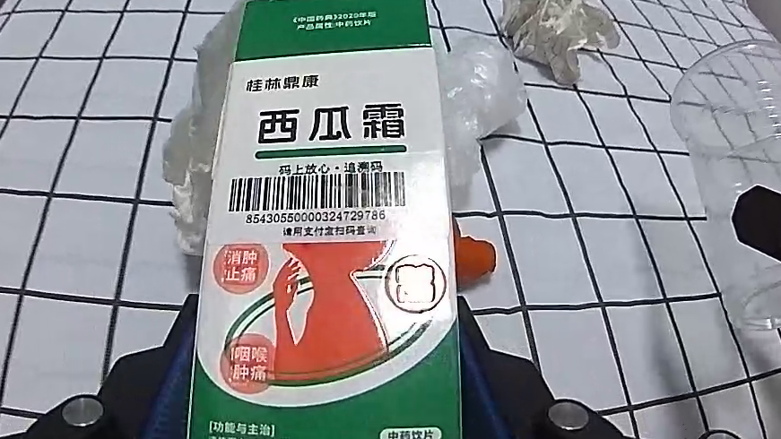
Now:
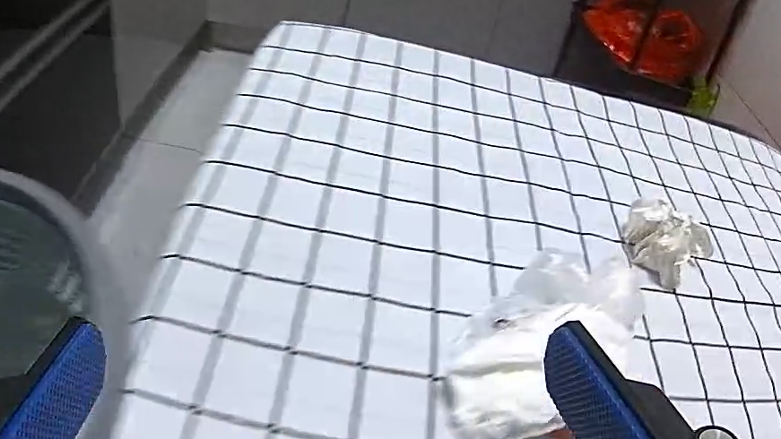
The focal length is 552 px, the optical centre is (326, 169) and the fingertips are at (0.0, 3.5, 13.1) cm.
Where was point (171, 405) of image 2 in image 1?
out of view
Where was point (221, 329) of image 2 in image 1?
out of view
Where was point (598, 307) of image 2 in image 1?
[456, 93]
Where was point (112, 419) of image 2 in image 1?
out of view
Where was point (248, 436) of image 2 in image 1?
out of view
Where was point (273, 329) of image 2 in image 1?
[38, 174]
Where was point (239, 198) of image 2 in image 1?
[23, 43]
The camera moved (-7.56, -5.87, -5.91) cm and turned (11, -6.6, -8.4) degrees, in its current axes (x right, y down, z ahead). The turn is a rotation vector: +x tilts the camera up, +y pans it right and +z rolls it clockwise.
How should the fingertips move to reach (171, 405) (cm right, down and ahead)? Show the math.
Same point in image 1: out of view, so can't triangulate
Estimated depth ≈ 24.5 cm
Right of the camera ≈ -7.6 cm
Down from the camera ≈ 11.5 cm
Offset = (right, down, depth) − fingertips = (-7.6, 11.5, 24.5) − (0.0, 3.5, 13.1) = (-7.6, 8.0, 11.4) cm
Between the fingers? no
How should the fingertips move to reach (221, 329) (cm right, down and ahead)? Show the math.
Same point in image 1: out of view, so can't triangulate
Estimated depth ≈ 28.6 cm
Right of the camera ≈ -5.7 cm
Down from the camera ≈ 8.6 cm
Offset = (right, down, depth) − fingertips = (-5.7, 8.6, 28.6) − (0.0, 3.5, 13.1) = (-5.7, 5.1, 15.5) cm
Between the fingers? no
